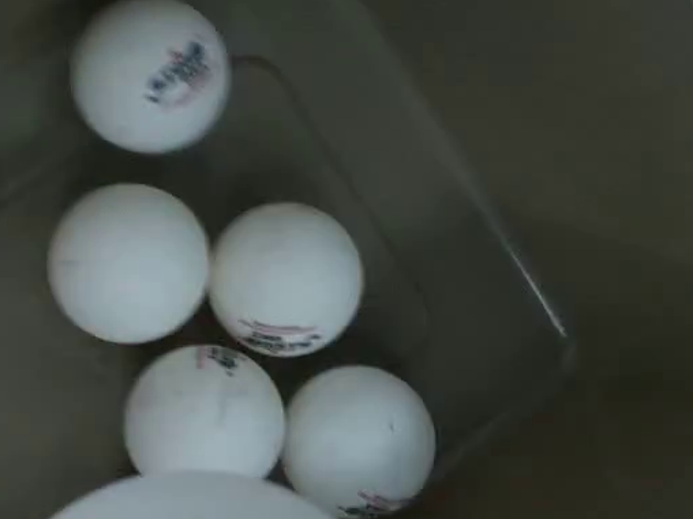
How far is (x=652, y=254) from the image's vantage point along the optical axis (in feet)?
1.147

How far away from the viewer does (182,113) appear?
0.310 meters

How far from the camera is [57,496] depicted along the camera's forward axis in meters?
0.308

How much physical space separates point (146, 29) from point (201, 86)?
0.065 ft

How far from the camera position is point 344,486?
1.031 feet

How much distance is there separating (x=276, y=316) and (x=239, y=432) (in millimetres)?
31

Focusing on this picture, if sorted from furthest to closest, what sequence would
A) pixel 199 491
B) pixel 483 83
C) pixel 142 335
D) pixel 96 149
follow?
pixel 483 83, pixel 96 149, pixel 142 335, pixel 199 491

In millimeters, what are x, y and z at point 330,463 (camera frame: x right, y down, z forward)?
(-4, 52, 313)

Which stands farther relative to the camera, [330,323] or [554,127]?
[554,127]

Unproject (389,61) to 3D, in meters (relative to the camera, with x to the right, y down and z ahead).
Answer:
(0.012, -0.059, 0.376)

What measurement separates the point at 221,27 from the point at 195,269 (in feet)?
0.277

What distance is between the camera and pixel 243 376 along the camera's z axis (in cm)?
30.5

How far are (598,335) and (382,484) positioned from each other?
9.3 centimetres

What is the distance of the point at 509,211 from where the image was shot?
37.7 centimetres

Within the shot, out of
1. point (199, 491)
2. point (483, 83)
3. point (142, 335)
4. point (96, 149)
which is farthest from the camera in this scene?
point (483, 83)

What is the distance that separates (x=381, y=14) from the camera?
0.374m

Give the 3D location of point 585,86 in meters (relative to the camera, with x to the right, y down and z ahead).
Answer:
(0.061, -0.045, 0.338)

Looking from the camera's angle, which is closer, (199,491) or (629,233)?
(199,491)

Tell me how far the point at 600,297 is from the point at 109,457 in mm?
149

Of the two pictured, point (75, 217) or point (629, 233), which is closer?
point (75, 217)

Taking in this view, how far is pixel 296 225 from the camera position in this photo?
1.037 feet

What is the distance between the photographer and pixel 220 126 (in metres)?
0.350

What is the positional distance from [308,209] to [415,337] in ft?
0.191
